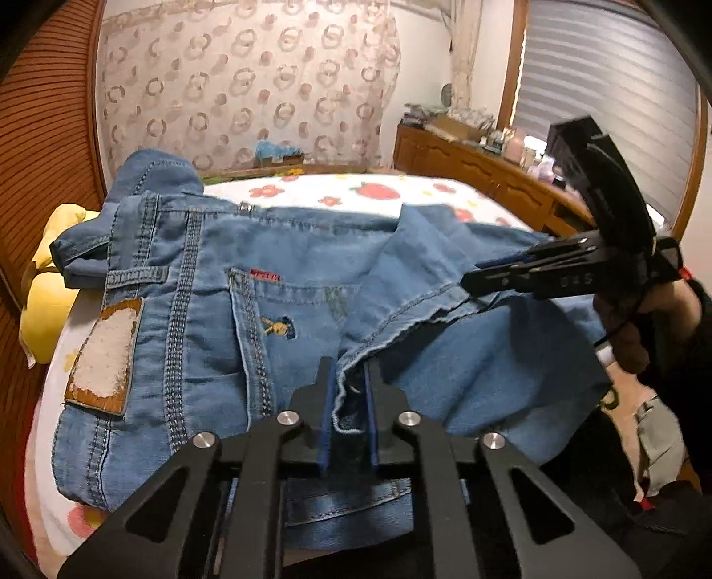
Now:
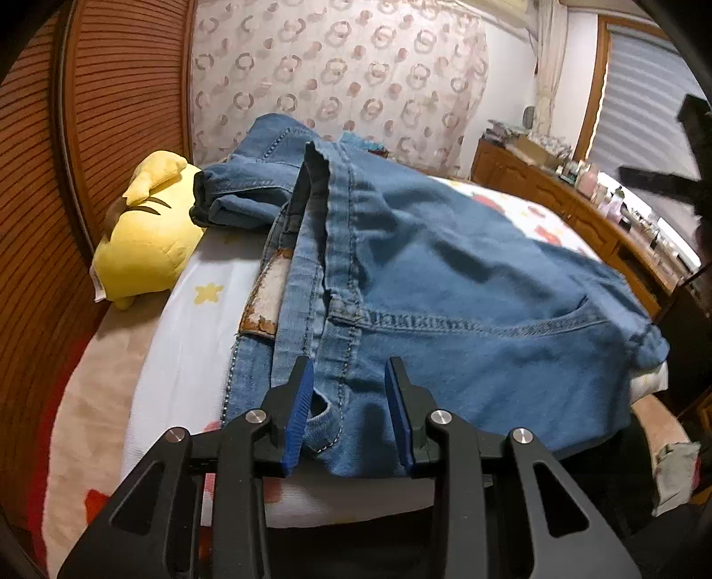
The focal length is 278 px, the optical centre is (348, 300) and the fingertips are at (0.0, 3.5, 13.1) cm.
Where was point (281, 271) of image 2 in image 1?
[94, 337]
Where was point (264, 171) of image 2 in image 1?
[105, 225]
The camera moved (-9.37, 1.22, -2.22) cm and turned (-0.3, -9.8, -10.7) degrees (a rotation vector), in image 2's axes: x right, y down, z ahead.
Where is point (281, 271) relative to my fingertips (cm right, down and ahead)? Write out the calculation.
Same point in image 1: (94, 337)
Lens distortion: too large to triangulate
Estimated depth: about 15.9 cm
Right of the camera: about -4.0 cm
Down from the camera: about -1.7 cm
From the fingertips = (right, down, depth) - fingertips = (-4.0, -1.7, 15.9) - (0.0, 3.5, 13.1) = (-4.0, -5.2, 2.8) cm
Would the fingertips close on that exact spot? no
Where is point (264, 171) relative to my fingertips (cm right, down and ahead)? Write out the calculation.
Same point in image 1: (105, 225)
Lens distortion: too large to triangulate
Estimated depth: about 22.4 cm
Right of the camera: about -7.6 cm
Down from the camera: about -11.6 cm
From the fingertips = (right, down, depth) - fingertips = (-7.6, -11.6, 22.4) - (0.0, 3.5, 13.1) = (-7.6, -15.1, 9.3) cm
Would the fingertips close on that exact spot? no
